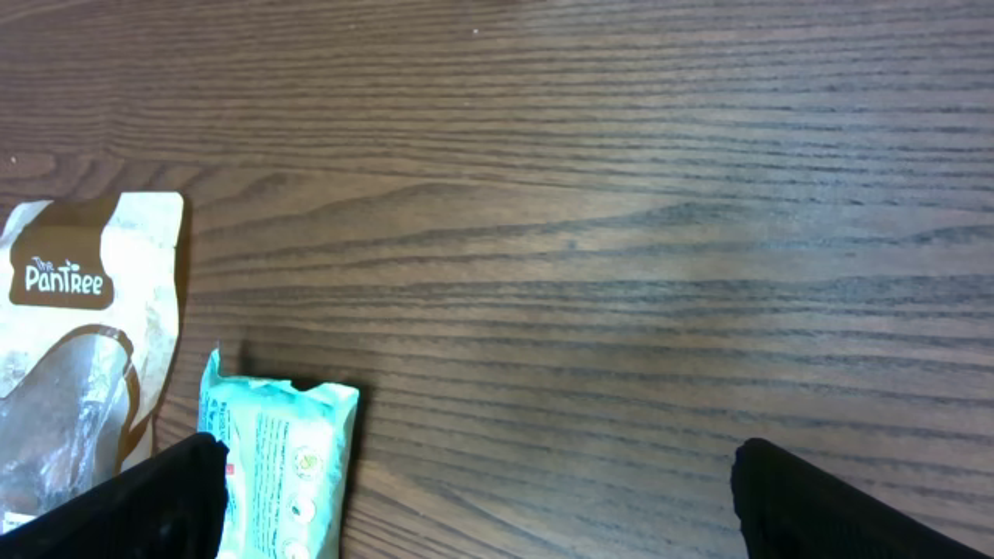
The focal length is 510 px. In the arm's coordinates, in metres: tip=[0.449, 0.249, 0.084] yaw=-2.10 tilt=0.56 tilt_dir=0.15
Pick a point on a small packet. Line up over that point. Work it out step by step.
Small packet: pixel (281, 426)
Going straight down, the gripper lands at: (586, 375)
Gap right in the image ≈ -0.116 m
Gap up in the image ≈ -0.025 m
Image right, in the arm's axes = (cos(yaw), sin(yaw)) = (cos(-2.10), sin(-2.10)) = (-0.505, -0.863)
Image up, in the arm's axes = (-sin(yaw), cos(yaw)) = (0.863, -0.505)
Move = gap right * image right + gap up * image up = -0.116 * (-0.505, -0.863) + (-0.025) * (0.863, -0.505) = (0.037, 0.113) m
Goal = tip + move = (0.449, 0.249) + (0.037, 0.113) = (0.486, 0.362) m
Distance to move = sqrt(0.037^2 + 0.113^2) = 0.119 m
Lined up before the move (within 0.02 m)? 0.119 >= 0.02, so no
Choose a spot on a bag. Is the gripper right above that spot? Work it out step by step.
Bag: pixel (87, 253)
Going straight down, the gripper lands at: (586, 375)
Gap right in the image ≈ -0.258 m
Gap up in the image ≈ 0.045 m
Image right, in the arm's axes = (cos(yaw), sin(yaw)) = (cos(-2.10), sin(-2.10)) = (-0.505, -0.863)
Image up, in the arm's axes = (-sin(yaw), cos(yaw)) = (0.863, -0.505)
Move = gap right * image right + gap up * image up = -0.258 * (-0.505, -0.863) + 0.045 * (0.863, -0.505) = (0.169, 0.200) m
Goal = tip + move = (0.449, 0.249) + (0.169, 0.200) = (0.618, 0.449) m
Distance to move = sqrt(0.169^2 + 0.200^2) = 0.262 m
Lined up (within 0.02 m)? 0.262 >= 0.02, so no
